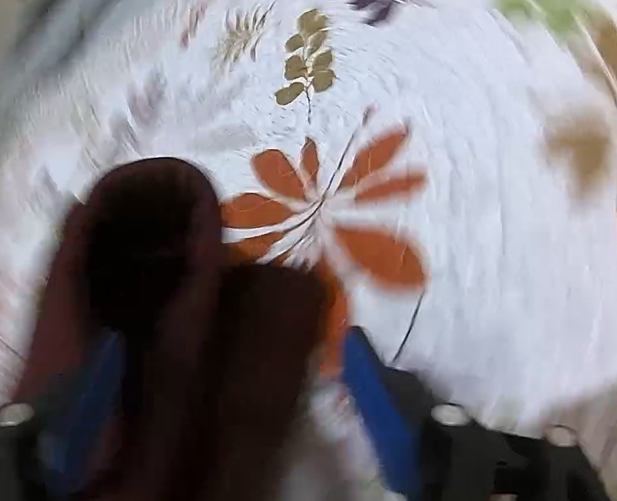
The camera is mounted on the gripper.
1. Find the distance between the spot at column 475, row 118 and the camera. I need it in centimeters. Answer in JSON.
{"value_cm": 20.7}
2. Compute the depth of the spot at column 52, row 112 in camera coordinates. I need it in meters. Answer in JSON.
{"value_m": 0.658}
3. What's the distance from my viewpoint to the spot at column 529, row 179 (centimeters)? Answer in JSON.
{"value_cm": 18.0}
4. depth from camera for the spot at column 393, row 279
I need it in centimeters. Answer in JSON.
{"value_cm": 20.3}
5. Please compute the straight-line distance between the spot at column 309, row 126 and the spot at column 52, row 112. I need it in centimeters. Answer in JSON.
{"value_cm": 64.7}
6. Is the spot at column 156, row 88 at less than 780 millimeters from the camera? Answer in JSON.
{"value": true}
